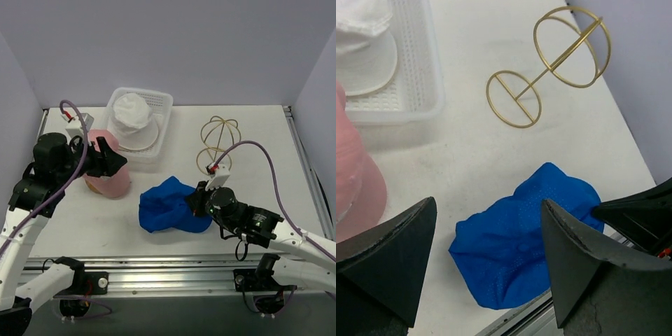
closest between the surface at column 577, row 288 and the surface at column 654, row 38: The surface at column 577, row 288.
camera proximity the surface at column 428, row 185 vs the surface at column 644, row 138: The surface at column 428, row 185.
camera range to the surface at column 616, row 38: 83.5 cm.
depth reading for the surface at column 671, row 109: 77.1 cm.
